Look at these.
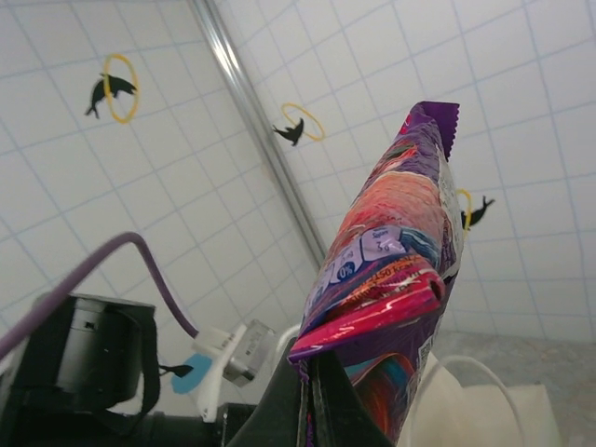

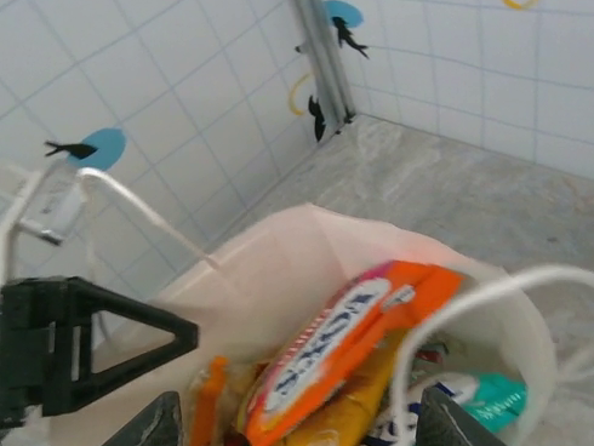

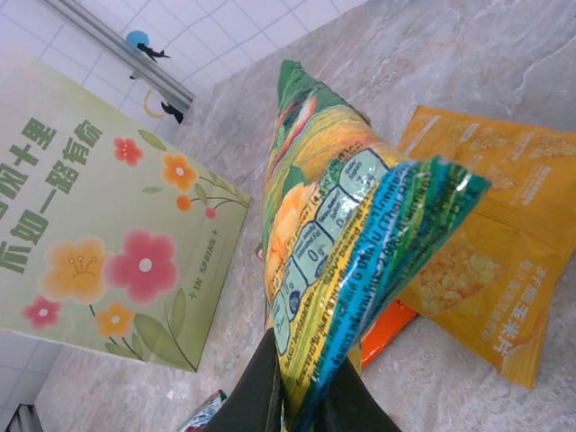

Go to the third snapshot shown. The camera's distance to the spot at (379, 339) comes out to twenty-two centimetres.
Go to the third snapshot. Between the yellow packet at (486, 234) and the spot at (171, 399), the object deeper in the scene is the spot at (171, 399).
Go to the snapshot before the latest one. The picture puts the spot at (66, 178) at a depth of twenty-four centimetres.
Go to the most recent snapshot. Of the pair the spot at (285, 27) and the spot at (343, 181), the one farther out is the spot at (285, 27).
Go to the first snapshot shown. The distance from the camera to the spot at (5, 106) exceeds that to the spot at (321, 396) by forty-one centimetres.
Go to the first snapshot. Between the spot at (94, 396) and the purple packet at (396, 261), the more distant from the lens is the spot at (94, 396).
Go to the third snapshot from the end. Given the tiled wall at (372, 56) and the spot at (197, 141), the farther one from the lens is the spot at (197, 141).
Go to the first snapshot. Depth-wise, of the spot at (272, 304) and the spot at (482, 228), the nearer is the spot at (482, 228).
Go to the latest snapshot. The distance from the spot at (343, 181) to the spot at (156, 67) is eighty-nine centimetres.
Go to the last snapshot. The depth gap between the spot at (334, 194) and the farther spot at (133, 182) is twenty-five centimetres.
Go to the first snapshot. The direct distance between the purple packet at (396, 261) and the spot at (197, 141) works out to sixty-six centimetres.
